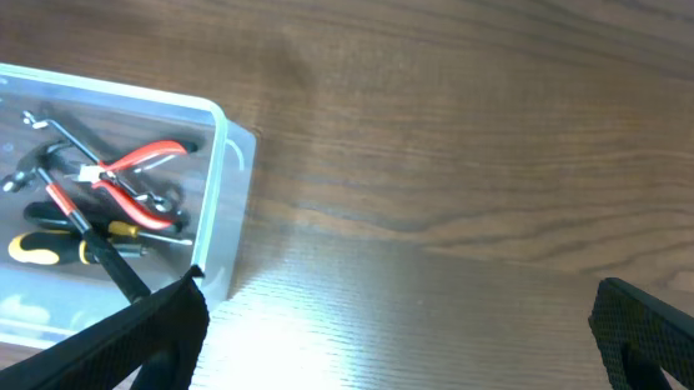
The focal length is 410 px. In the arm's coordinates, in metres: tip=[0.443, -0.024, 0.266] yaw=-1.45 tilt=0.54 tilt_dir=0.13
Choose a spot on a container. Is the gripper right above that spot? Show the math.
Container: pixel (59, 298)
Spot straight below the gripper: (399, 234)
Offset right in the image ≈ -0.317 m
Offset up in the image ≈ -0.061 m
Image right, in the arm's axes = (cos(yaw), sin(yaw)) = (cos(-1.45), sin(-1.45)) = (0.121, -0.993)
Image up, in the arm's axes = (-sin(yaw), cos(yaw)) = (0.993, 0.121)
Move = offset right × image right + offset up × image up = -0.317 × (0.121, -0.993) + (-0.061) × (0.993, 0.121) = (-0.099, 0.307) m
Target = tip + move = (0.443, -0.024) + (-0.099, 0.307) = (0.344, 0.283) m
Length of the move = √((-0.099)² + 0.307²) = 0.323 m
Lined up (within 0.02 m)? 0.323 ≥ 0.02, so no
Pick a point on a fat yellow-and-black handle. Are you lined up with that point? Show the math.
Fat yellow-and-black handle: pixel (43, 246)
Spot straight below the gripper: (399, 234)
Offset right in the image ≈ -0.310 m
Offset up in the image ≈ -0.012 m
Image right, in the arm's axes = (cos(yaw), sin(yaw)) = (cos(-1.45), sin(-1.45)) = (0.121, -0.993)
Image up, in the arm's axes = (-sin(yaw), cos(yaw)) = (0.993, 0.121)
Move = offset right × image right + offset up × image up = -0.310 × (0.121, -0.993) + (-0.012) × (0.993, 0.121) = (-0.049, 0.306) m
Target = tip + move = (0.443, -0.024) + (-0.049, 0.306) = (0.394, 0.282) m
Length of the move = √((-0.049)² + 0.306²) = 0.310 m
Lined up (within 0.02 m)? 0.310 ≥ 0.02, so no
